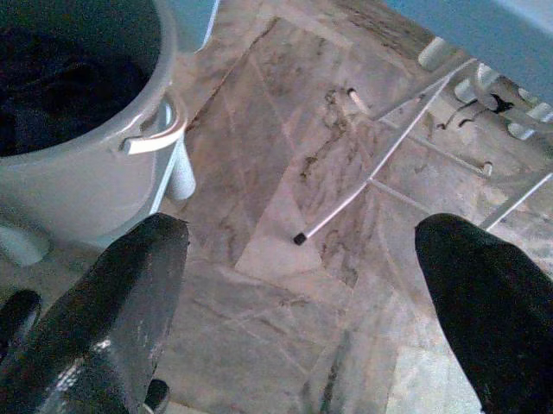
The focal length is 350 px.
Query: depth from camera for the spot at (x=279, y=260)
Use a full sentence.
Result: The range from the camera to the spot at (x=279, y=260) is 35.2 inches.
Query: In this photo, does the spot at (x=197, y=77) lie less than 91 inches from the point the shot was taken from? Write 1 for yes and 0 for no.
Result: 1
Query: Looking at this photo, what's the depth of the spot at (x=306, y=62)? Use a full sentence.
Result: The estimated depth of the spot at (x=306, y=62) from the camera is 46.6 inches.
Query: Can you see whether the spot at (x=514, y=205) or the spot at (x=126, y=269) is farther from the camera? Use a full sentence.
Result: Comparing the spot at (x=126, y=269) and the spot at (x=514, y=205), the more distant object is the spot at (x=514, y=205).
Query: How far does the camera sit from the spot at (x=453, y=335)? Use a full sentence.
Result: The distance between the lens and the spot at (x=453, y=335) is 3.3 inches.
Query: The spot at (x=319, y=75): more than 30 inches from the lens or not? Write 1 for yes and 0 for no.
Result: 1
